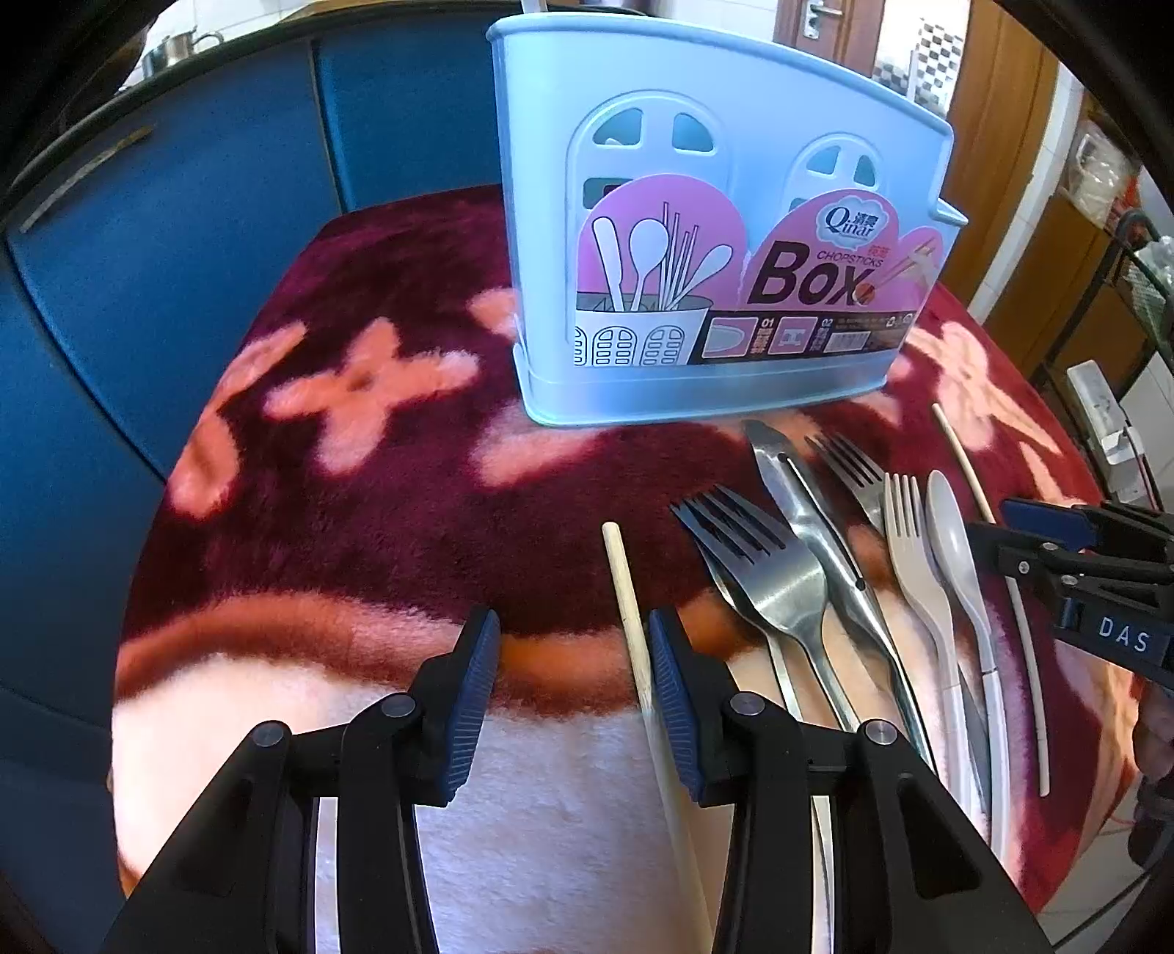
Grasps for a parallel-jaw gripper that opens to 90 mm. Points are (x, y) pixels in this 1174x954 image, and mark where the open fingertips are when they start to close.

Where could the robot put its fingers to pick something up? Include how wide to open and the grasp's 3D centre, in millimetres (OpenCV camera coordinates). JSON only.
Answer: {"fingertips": [[721, 659], [841, 585]], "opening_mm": 48, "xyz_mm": [60, 34, 118]}

